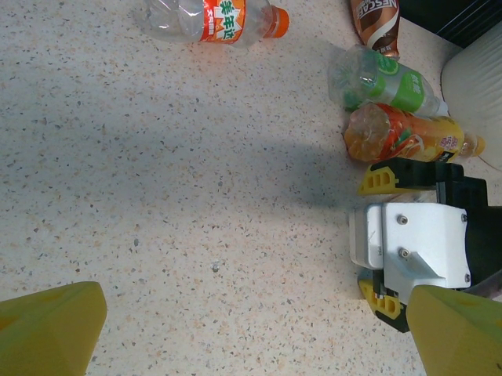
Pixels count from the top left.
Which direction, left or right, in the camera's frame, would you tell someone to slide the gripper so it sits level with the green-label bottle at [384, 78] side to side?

right

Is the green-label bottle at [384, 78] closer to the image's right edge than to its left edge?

yes

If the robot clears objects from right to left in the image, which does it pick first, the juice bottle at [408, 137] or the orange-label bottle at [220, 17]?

the juice bottle

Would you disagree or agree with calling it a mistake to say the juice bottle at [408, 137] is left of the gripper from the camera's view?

agree

